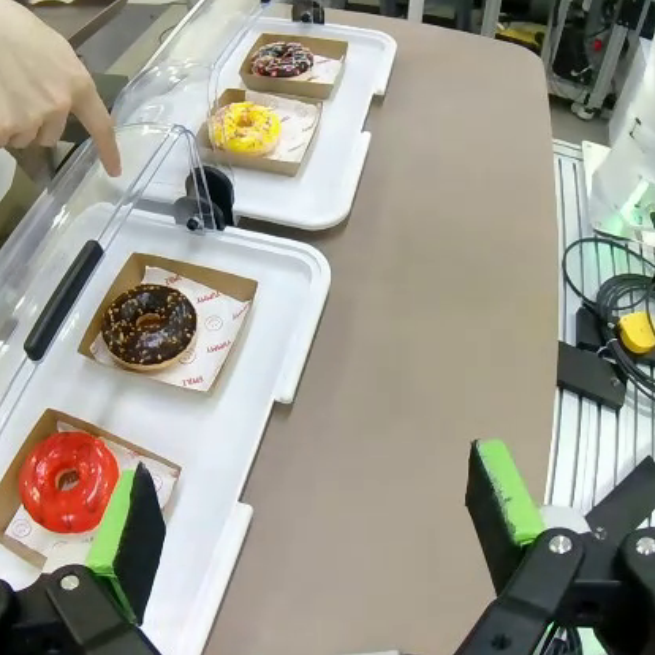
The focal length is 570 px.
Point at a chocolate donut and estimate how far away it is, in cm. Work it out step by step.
Position in the image: (147, 326)
Edge pixels: (102, 326), (195, 326)
Span in the image = 195 - 102 = 93 px
Real span ~ 9.1 cm
Depth = focal length * real span / span in the image = 570 * 9.1 / 93 = 55.8 cm
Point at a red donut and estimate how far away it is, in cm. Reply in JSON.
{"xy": [70, 472], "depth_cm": 45.8}
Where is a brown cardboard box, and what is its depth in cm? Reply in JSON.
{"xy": [323, 46], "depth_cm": 83.7}
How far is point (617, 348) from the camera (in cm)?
66.6
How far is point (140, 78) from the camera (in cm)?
53.1
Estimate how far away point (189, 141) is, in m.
0.50
